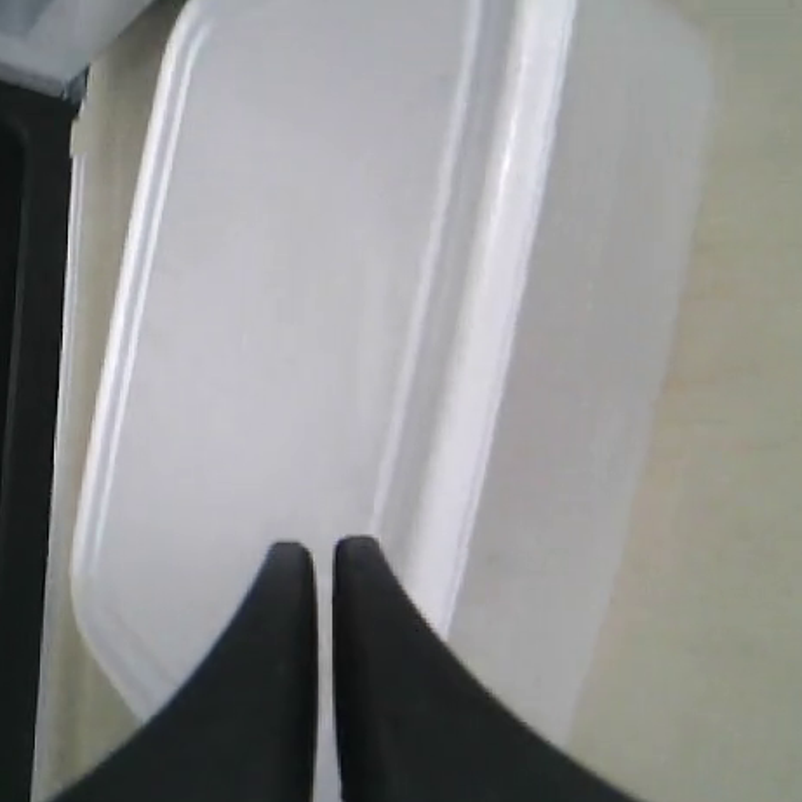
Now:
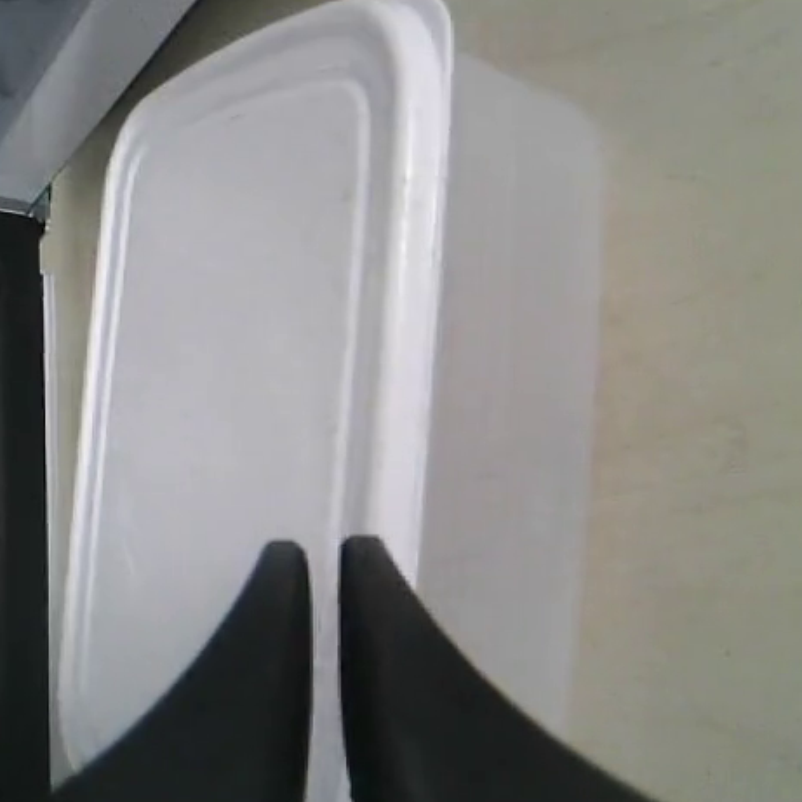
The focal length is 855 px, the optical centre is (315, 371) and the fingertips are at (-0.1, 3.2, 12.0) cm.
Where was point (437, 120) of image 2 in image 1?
[563, 7]
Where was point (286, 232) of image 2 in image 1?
[369, 118]
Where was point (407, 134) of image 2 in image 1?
[525, 23]
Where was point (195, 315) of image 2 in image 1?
[254, 202]
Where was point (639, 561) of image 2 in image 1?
[700, 493]
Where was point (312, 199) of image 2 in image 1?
[403, 84]
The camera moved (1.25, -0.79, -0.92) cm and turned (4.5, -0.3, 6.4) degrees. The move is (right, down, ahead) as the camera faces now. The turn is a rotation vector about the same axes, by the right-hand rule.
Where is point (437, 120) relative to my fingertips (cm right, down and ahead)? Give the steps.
Same point in image 1: (563, 7)
Lens distortion: small
Corrected for the turn = (563, 7) rotated by (-4.5, 0.3, -6.4) degrees = (523, 59)
Shift in x = 523 - 437 = 86 px
Pixels from centre = 523 - 315 = 208 px
Depth = (focal length · move right - pixels from centre · move ahead) / shift = (855 · 1.25 - 208 · (-0.92)) / 86 = (1068.75 - (-191.36)) / 86 = 1260.11 / 86 = 14.7 cm
Right of the camera = (x - centre x) · depth / focal length = (437 - 315) · 14.7 / 855 = 2.1 cm
Down from the camera = (y - centre y) · depth / focal length = (120 - 371) · 14.7 / 855 = -4.3 cm
Offset = (right, down, depth) - fingertips = (2.1, -4.3, 14.7) - (-0.1, 3.2, 12.0) = (2.2, -7.5, 2.7) cm
Between the fingers? no
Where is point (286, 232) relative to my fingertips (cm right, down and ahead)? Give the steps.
Same point in image 1: (369, 118)
Lens distortion: small
Corrected for the turn = (369, 118) rotated by (-4.5, 0.3, -6.4) degrees = (348, 185)
Shift in x = 348 - 286 = 62 px
Pixels from centre = 348 - 315 = 33 px
Depth = (focal length · move right - pixels from centre · move ahead) / shift = (855 · 1.25 - 33 · (-0.92)) / 62 = (1068.75 - (-30.36)) / 62 = 1099.11 / 62 = 17.7 cm
Right of the camera = (x - centre x) · depth / focal length = (286 - 315) · 17.7 / 855 = -0.6 cm
Down from the camera = (y - centre y) · depth / focal length = (232 - 371) · 17.7 / 855 = -2.9 cm
Offset = (right, down, depth) - fingertips = (-0.6, -2.9, 17.7) - (-0.1, 3.2, 12.0) = (-0.5, -6.1, 5.7) cm
Between the fingers? no
